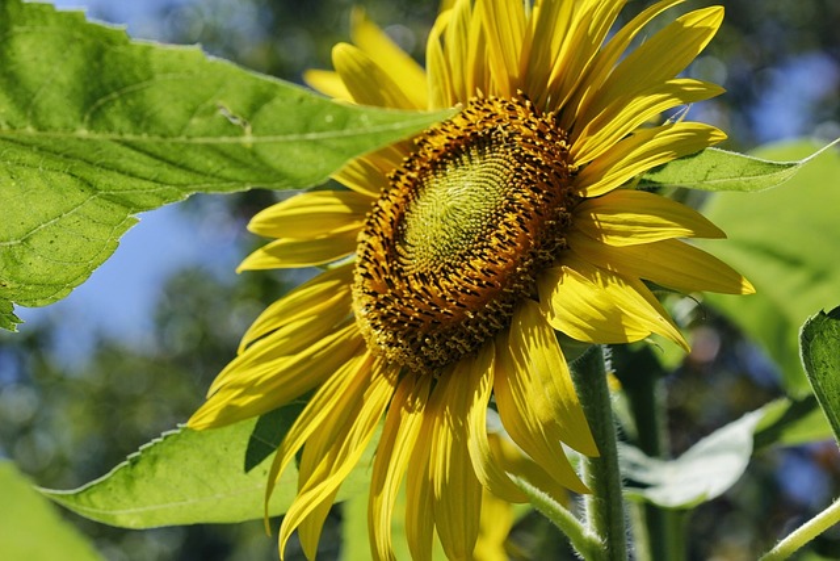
Is the green leaf at 192,482 out past 90 cm from the camera? Answer: no
What's the straight distance from the green leaf at 192,482 over to the green center florets at 461,234? Give it in cm. Answer: 14 cm
In this picture, how far from the camera is the green center florets? Give it in cm. Answer: 68 cm
How far do you reckon the yellow petal at 540,396 is from pixel 373,168? Give it in cm. Answer: 17 cm
